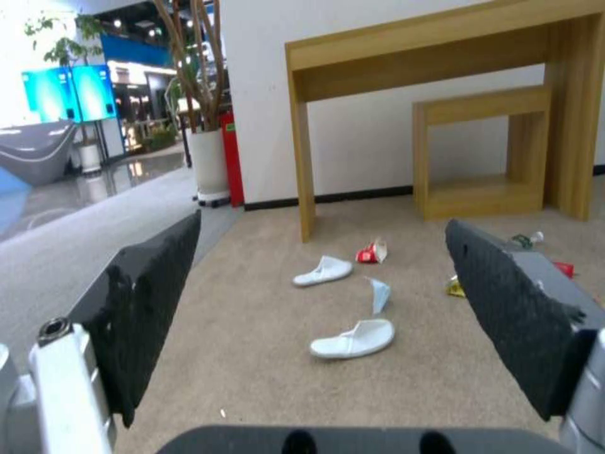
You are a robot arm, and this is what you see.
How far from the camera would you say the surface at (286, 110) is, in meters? 2.101 m.
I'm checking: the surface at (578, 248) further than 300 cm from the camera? No.
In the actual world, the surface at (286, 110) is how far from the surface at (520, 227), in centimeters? 144.4 cm.
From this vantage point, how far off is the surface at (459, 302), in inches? 39.1 in.
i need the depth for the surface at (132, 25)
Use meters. 6.664 m.
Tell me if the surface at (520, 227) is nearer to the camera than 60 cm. No.
